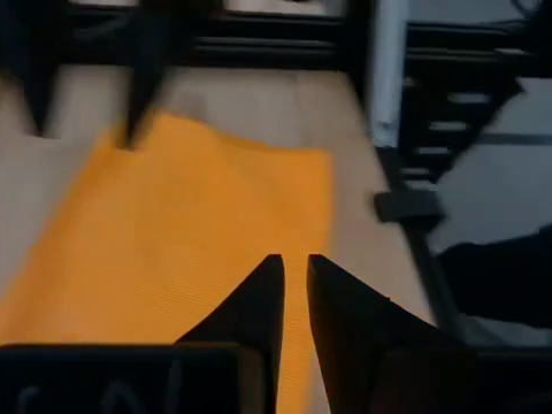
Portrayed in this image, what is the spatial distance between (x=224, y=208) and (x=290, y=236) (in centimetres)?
5.4

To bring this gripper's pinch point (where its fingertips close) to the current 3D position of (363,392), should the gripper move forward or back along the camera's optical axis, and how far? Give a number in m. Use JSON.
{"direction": "back", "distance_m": 0.045}

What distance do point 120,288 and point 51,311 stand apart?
1.65 inches

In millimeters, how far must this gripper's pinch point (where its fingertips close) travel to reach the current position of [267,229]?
171

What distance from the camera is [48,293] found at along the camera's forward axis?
0.23 metres

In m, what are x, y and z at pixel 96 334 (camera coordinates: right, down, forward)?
(-0.110, 0.077, 0.222)

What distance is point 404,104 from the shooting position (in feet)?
1.47

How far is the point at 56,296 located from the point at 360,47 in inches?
13.33

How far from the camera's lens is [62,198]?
270 mm

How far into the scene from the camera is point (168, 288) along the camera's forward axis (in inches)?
9.61

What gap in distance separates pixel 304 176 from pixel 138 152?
13.8 cm

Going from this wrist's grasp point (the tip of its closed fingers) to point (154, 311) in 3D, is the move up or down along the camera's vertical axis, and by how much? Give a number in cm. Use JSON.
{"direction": "down", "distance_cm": 4.7}

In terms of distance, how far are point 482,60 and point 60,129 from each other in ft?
1.43

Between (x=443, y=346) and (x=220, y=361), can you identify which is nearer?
(x=220, y=361)

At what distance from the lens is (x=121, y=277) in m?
0.24

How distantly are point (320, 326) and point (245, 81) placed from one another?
32.5 cm

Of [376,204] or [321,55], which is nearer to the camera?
[376,204]

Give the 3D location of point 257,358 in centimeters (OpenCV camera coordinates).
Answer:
(-0.3, 2.0, 5.0)

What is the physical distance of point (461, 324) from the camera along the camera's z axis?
260 millimetres

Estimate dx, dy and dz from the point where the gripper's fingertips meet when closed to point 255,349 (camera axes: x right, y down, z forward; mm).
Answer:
(-10, 1, -54)

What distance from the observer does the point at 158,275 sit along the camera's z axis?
9.77 inches

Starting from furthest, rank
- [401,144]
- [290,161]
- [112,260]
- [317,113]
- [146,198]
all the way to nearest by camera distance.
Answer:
1. [401,144]
2. [317,113]
3. [290,161]
4. [146,198]
5. [112,260]

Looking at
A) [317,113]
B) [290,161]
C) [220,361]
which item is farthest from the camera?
[317,113]

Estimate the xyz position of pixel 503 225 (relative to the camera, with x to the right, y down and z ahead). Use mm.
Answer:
(798, 67, 1322)

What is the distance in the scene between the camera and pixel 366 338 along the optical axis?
6.2cm

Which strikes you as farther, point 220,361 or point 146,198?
point 146,198

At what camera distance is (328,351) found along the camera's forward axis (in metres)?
0.08
